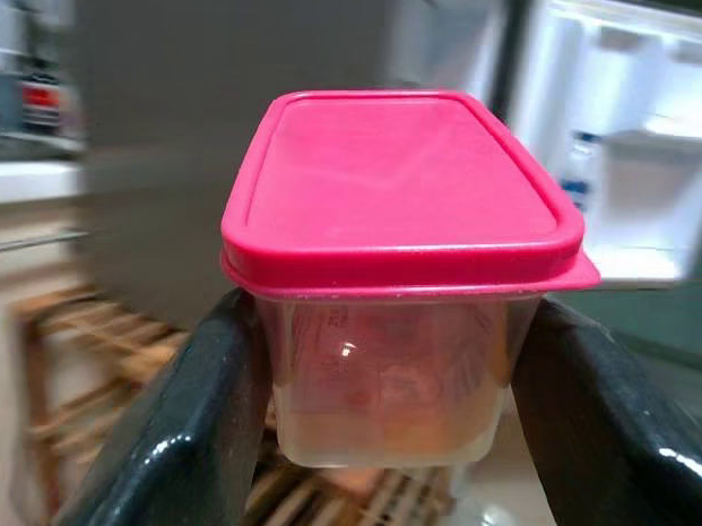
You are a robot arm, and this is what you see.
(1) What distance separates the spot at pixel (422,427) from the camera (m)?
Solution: 0.104
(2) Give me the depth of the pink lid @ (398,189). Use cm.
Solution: 9.0
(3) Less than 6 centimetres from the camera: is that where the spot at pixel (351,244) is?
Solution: no
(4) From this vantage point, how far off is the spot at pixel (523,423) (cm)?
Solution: 9.1
